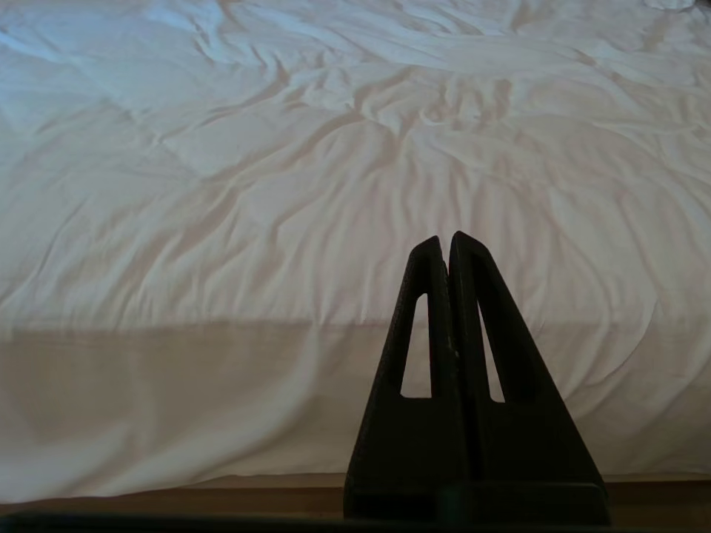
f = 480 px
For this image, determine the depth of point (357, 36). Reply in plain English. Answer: The distance between the camera and point (357, 36) comes out to 30.4 inches.
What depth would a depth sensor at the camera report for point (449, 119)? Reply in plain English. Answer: Along the camera's viewing axis, point (449, 119) is 22.2 inches out.
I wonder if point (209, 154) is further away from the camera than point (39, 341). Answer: Yes
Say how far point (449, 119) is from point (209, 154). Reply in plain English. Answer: The distance from point (449, 119) to point (209, 154) is 10.7 inches.
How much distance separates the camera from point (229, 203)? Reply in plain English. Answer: The camera is separated from point (229, 203) by 17.8 inches.
